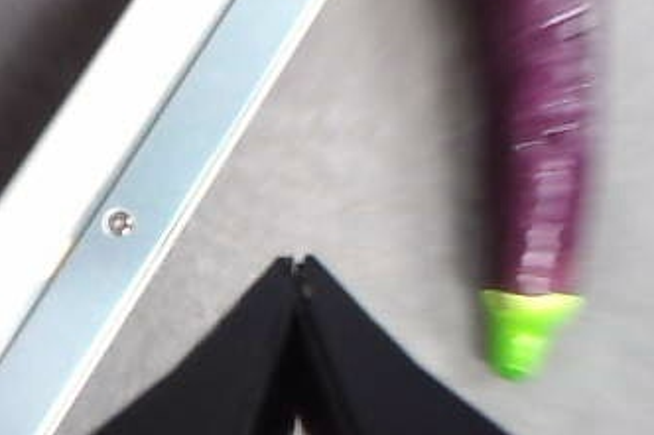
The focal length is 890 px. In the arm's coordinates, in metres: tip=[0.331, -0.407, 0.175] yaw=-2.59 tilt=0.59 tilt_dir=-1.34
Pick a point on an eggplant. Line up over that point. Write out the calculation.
Eggplant: pixel (530, 93)
Where the gripper would land: (192, 301)
Error right in the image ≈ 0.099 m
Error up in the image ≈ 0.062 m
Image right, in the arm's axes = (cos(yaw), sin(yaw)) = (cos(-2.59), sin(-2.59)) = (-0.852, -0.524)
Image up, in the arm's axes = (-sin(yaw), cos(yaw)) = (0.524, -0.852)
Move = error right × image right + error up × image up = 0.099 × (-0.852, -0.524) + 0.062 × (0.524, -0.852) = (-0.052, -0.105) m
New position = tip + move = (0.331, -0.407) + (-0.052, -0.105) = (0.279, -0.512) m
Distance to move = √((-0.052)² + (-0.105)²) = 0.117 m
Lined up before moving (within 0.02 m)? 0.117 ≥ 0.02, so no
